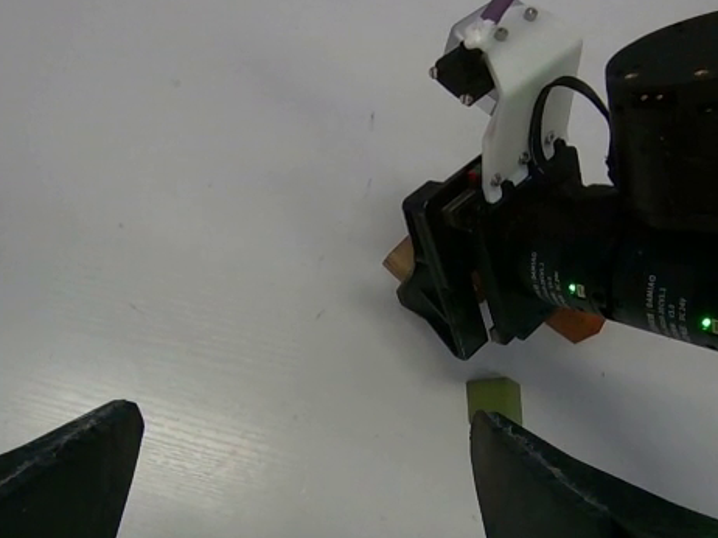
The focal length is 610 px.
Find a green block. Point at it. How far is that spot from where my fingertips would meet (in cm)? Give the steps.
Where the fingertips would meet: pixel (301, 421), depth ≈ 14.9 cm
Green block: pixel (490, 394), depth ≈ 39.9 cm
Ahead = object depth - fingertip depth = 39.9 - 14.9 = 25.0 cm
Right of the fingertips ≈ 11.3 cm
Down from the fingertips ≈ 1.0 cm
Distance = sqrt(ahead^2 + right^2 + down^2) = sqrt(25.0^2 + 11.3^2 + 1.0^2) = 27.5 cm
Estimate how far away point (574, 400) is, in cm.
42.0
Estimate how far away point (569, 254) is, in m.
0.26
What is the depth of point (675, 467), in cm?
42.1
